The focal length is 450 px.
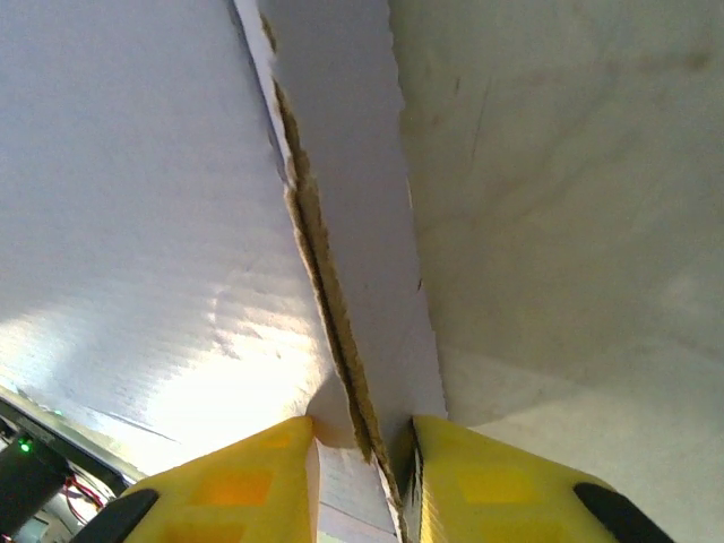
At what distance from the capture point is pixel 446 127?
0.246ft

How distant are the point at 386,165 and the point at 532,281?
0.04 metres

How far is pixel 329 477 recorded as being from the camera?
0.11 metres

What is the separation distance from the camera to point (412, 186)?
8.4 cm

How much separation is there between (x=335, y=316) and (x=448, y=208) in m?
0.03

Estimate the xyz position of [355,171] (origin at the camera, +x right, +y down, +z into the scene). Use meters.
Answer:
(0.000, -0.016, 0.070)

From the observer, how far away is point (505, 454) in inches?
2.89

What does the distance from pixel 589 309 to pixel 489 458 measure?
0.03 m

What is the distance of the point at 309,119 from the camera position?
61 mm

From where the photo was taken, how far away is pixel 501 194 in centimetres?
7.7

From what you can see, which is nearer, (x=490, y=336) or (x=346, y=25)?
(x=346, y=25)

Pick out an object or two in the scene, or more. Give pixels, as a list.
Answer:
- lilac panel (137,204)

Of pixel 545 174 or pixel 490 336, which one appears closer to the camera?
pixel 545 174

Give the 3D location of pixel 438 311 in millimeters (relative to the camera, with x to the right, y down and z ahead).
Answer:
(18, 9, 99)

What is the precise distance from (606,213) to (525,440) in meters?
0.06

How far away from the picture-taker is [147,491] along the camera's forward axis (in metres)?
0.06

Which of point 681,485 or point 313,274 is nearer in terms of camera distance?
point 313,274

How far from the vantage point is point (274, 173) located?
0.209ft
